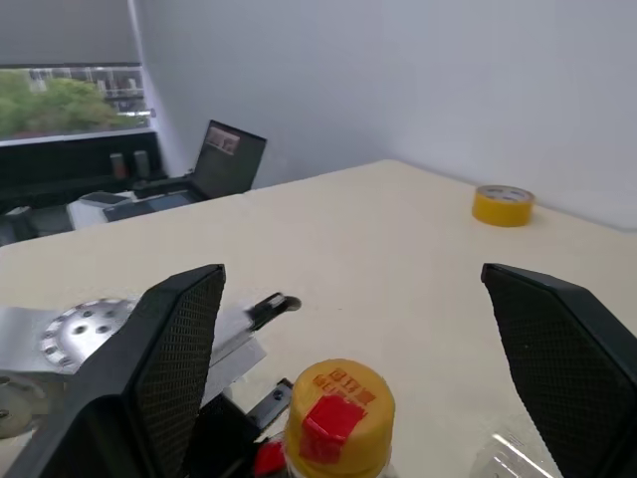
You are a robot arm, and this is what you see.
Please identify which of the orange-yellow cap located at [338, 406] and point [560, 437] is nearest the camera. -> point [560, 437]
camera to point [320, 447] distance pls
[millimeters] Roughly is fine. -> 111 millimeters
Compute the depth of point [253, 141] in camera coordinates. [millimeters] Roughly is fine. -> 852 millimeters
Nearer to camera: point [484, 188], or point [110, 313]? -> point [110, 313]
